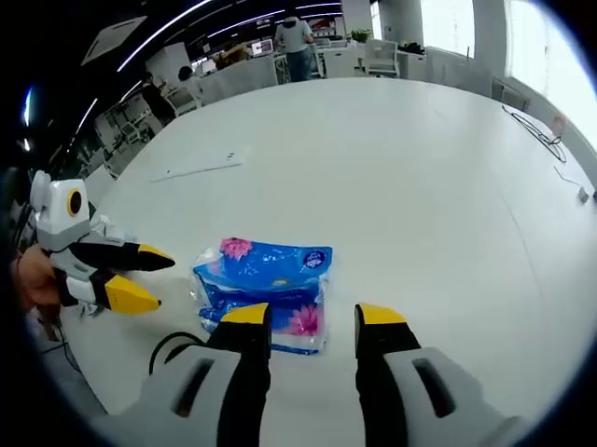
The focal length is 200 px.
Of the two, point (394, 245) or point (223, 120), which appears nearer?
point (394, 245)

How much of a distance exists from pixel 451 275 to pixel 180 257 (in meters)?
0.332

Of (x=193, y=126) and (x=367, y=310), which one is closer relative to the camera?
(x=367, y=310)

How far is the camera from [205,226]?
254 mm

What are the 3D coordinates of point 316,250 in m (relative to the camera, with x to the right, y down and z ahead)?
(0.008, 0.032, 0.195)

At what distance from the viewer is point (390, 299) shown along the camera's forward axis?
0.523 feet

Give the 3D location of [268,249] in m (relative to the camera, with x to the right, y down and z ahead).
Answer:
(-0.044, 0.034, 0.210)

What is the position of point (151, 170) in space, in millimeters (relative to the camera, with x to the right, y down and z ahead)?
(-474, -142, 443)

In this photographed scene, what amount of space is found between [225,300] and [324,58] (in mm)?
2981

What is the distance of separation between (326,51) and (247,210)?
2848 mm

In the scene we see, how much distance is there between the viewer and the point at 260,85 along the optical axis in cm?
82.3

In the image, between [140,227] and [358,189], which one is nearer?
[358,189]

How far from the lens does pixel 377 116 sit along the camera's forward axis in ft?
1.237

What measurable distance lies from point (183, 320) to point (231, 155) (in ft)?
1.038

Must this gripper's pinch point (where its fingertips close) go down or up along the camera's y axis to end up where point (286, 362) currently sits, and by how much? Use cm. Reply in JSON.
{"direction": "down", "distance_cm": 7.2}

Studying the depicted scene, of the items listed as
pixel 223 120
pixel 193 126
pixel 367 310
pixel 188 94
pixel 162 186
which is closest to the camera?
pixel 367 310

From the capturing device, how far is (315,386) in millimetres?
121

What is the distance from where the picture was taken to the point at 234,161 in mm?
346

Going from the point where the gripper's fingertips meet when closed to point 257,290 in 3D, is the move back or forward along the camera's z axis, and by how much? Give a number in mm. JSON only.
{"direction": "forward", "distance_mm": 30}

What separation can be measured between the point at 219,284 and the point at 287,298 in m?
0.067

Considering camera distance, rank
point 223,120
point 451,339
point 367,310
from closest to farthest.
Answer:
point 367,310, point 451,339, point 223,120

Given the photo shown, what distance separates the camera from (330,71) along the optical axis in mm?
2188

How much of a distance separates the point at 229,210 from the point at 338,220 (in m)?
0.151

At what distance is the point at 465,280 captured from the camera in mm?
149

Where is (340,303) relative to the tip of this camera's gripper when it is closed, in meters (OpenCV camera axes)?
(0.018, 0.023, 0.039)

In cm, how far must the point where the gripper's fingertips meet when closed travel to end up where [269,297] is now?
5.6

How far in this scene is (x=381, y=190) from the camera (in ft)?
0.793
